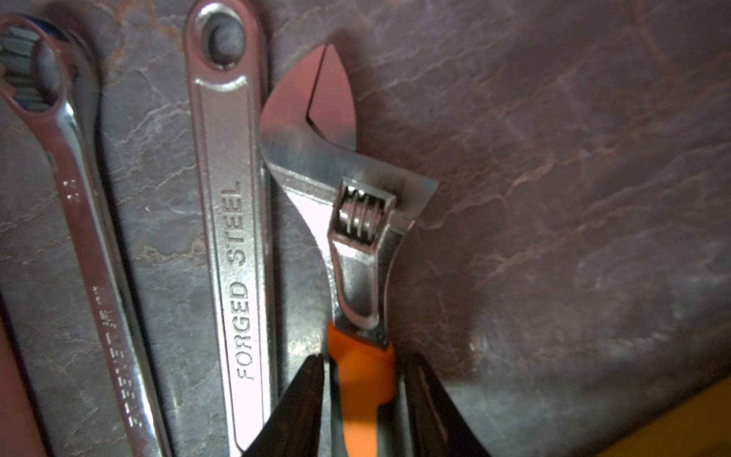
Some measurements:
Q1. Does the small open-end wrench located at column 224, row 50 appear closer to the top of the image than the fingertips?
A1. Yep.

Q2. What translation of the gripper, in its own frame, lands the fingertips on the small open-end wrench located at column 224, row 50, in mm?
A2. Left 48 mm / up 98 mm / forward 41 mm.

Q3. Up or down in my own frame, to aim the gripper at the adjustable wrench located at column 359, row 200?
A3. Up.

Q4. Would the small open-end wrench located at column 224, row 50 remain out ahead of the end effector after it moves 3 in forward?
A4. Nope.

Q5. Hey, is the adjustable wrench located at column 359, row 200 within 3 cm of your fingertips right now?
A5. Nope.

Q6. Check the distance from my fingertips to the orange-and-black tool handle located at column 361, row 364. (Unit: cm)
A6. ~1 cm.

